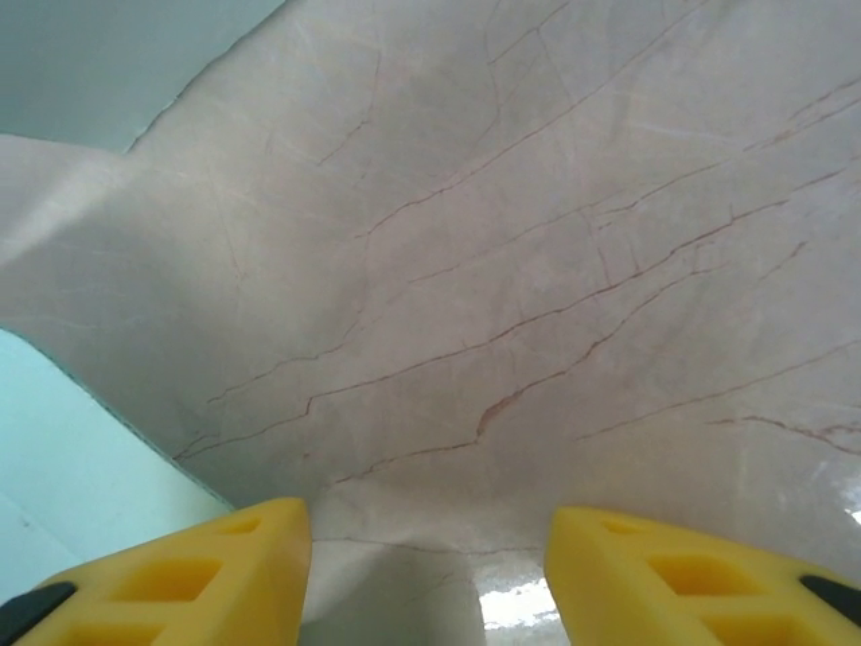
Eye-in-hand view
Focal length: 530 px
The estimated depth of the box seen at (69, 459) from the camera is 13.0 cm.
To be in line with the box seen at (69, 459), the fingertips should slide 9.0 cm left.
